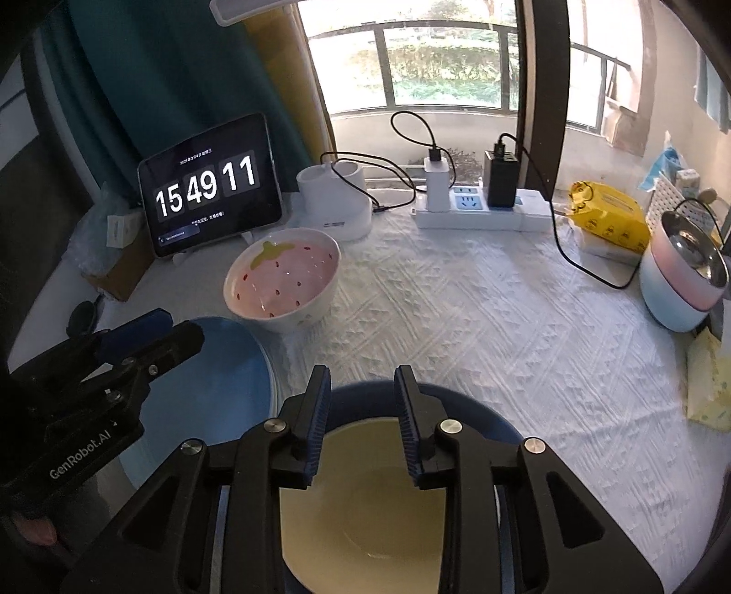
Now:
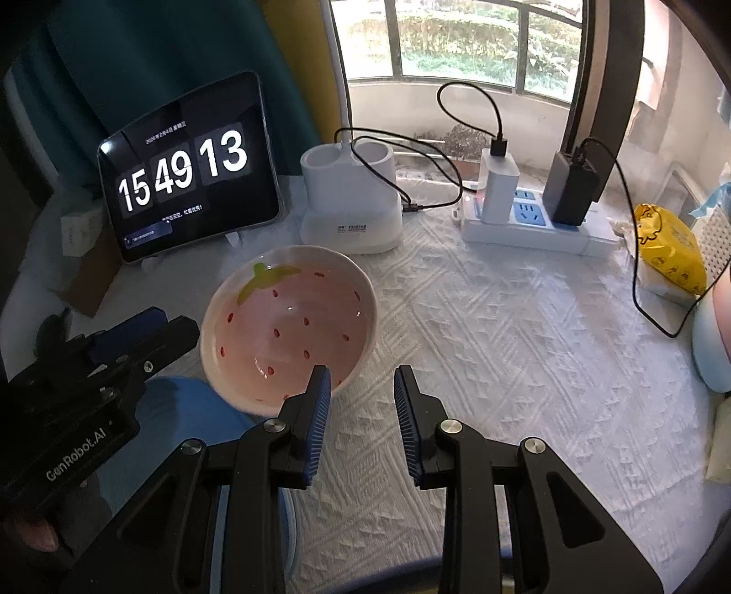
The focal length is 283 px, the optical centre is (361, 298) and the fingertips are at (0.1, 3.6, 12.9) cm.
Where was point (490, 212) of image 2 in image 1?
[432, 202]
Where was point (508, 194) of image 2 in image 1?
[443, 186]
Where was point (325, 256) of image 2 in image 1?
[311, 234]
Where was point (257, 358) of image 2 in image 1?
[264, 307]
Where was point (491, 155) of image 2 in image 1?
[430, 160]
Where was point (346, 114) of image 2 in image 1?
[328, 142]
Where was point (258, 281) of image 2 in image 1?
[266, 254]
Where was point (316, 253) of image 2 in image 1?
[305, 233]
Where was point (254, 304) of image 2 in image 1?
[262, 271]
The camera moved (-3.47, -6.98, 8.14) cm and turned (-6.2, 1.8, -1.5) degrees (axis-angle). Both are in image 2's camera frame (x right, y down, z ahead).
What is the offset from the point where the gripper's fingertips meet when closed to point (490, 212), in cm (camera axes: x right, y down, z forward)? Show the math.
Same point in image 1: (432, 202)
Lens distortion: too large to triangulate
Estimated depth ≈ 22.3 cm
Right of the camera ≈ 11.4 cm
Down from the camera ≈ -7.6 cm
From the fingertips = (right, down, depth) − fingertips = (11.4, -7.6, 22.3) − (0.1, 3.6, 12.9) = (11.3, -11.2, 9.4) cm
Between the fingers? no
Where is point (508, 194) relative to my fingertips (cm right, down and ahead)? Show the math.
Same point in image 1: (443, 186)
Lens distortion: too large to triangulate
Estimated depth ≈ 20.3 cm
Right of the camera ≈ 12.4 cm
Down from the camera ≈ -8.8 cm
From the fingertips = (right, down, depth) − fingertips = (12.4, -8.8, 20.3) − (0.1, 3.6, 12.9) = (12.3, -12.4, 7.4) cm
Between the fingers? no
